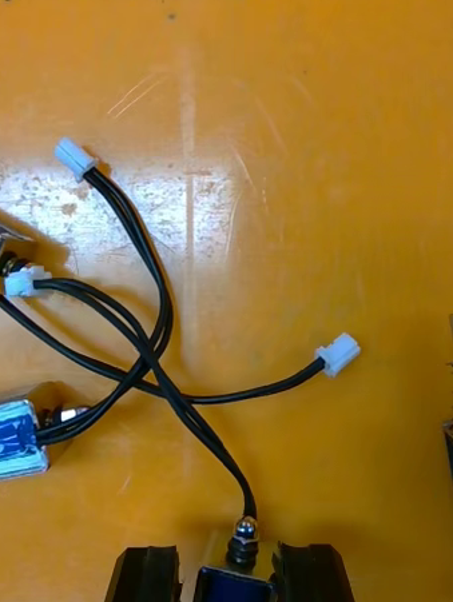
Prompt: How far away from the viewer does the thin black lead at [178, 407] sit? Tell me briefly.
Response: The thin black lead at [178, 407] sits about 10.9 centimeters away.

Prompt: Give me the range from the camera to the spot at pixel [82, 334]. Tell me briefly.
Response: About 11.8 centimeters.

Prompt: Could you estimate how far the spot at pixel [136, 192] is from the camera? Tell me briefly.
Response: Roughly 11.6 centimeters.

